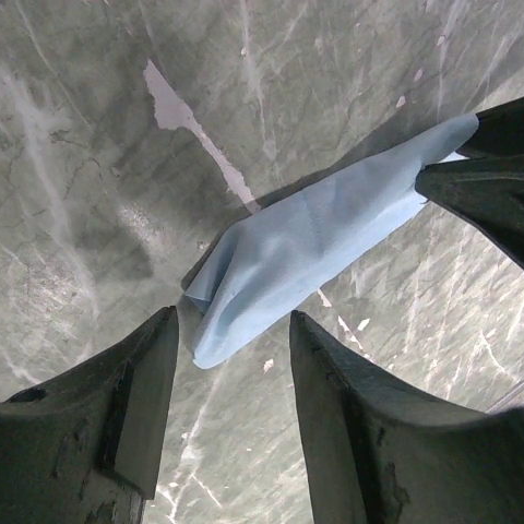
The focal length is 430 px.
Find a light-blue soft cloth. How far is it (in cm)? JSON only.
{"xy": [280, 253], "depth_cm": 16.1}
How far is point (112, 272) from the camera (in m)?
0.153
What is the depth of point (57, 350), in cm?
16.3
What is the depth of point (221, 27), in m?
0.123
